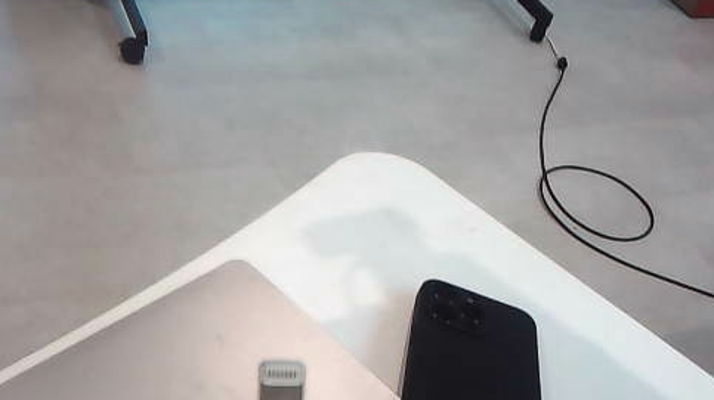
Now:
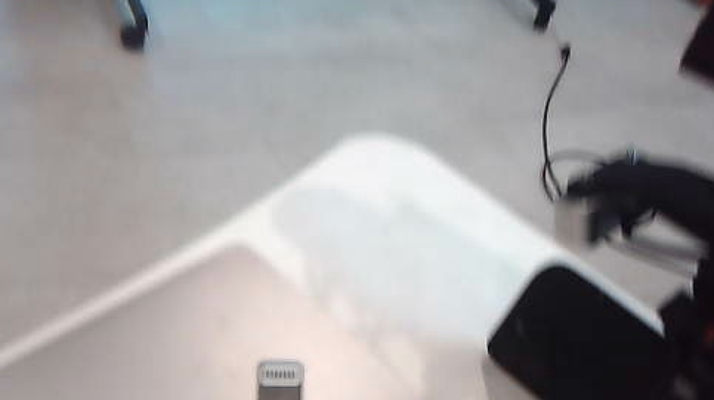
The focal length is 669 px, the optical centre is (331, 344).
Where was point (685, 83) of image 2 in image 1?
[681, 94]
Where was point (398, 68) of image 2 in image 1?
[396, 81]
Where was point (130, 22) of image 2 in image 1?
[129, 35]
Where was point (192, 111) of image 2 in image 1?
[192, 125]
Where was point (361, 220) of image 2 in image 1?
[360, 235]
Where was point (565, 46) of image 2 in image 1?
[561, 58]
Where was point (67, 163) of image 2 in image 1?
[67, 176]
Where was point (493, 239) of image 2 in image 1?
[491, 253]
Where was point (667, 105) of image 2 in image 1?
[664, 116]
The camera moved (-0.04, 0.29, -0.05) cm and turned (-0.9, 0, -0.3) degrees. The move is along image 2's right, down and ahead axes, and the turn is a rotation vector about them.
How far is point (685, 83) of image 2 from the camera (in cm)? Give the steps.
In image 1: (681, 94)
Lens distortion: small
With the camera's turn undone = (681, 94) rotated by (0.9, 0, 0.3) degrees = (684, 84)
Disparity in x = 684 - 685 = -1 px, too small to triangulate
Depth by eye ≈ 208.3 cm
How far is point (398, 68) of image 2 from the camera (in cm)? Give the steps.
In image 1: (396, 81)
Lens distortion: small
With the camera's turn undone = (396, 81) rotated by (0.9, 0, 0.3) degrees = (398, 69)
Disparity in y = 69 - 68 = 1 px, too small to triangulate
Depth by eye ≈ 186.0 cm
